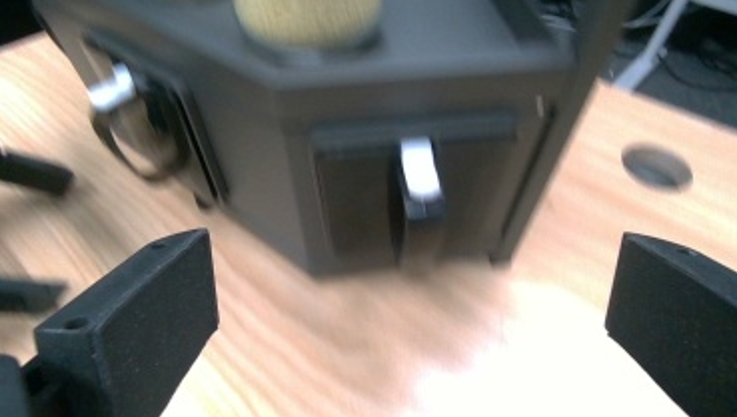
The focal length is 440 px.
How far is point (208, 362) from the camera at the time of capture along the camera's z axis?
22.0cm

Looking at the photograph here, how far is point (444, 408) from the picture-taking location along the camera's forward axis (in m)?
0.208

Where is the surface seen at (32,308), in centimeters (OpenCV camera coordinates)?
(-18.2, 5.4, 23.5)

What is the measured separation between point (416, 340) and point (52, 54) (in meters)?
0.420

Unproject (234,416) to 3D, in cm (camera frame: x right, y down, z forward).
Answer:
(-6.3, 9.9, 20.4)

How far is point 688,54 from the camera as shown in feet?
5.920

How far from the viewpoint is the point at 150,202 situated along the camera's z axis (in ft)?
0.951

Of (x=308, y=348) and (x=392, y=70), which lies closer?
(x=392, y=70)

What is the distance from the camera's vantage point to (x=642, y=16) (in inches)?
72.17

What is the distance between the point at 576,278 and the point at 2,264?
1.119ft

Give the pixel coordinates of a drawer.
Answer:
(420, 198)

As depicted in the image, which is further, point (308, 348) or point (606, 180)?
point (606, 180)

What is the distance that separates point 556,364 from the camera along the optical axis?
8.77 inches

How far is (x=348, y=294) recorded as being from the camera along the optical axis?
0.250 m

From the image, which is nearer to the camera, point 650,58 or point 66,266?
point 66,266

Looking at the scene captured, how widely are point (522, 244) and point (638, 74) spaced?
1687mm

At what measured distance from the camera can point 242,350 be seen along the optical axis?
22.5 centimetres

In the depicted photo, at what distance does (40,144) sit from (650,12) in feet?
7.203
